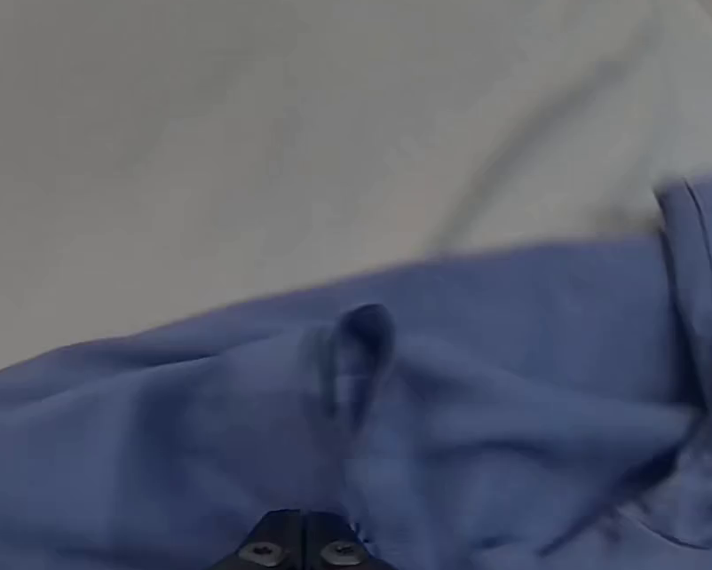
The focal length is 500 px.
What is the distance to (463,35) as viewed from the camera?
248 millimetres

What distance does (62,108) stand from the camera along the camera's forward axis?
0.190 meters

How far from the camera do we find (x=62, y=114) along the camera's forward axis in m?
0.189

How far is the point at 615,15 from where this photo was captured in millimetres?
313

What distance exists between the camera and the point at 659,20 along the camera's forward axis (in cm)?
33.7

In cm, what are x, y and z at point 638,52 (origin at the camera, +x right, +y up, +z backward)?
(19.5, 15.7, -28.9)

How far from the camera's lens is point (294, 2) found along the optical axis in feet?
0.779

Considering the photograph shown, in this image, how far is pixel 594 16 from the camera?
0.986 feet

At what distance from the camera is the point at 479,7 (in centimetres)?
26.9

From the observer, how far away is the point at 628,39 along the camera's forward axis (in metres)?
0.295
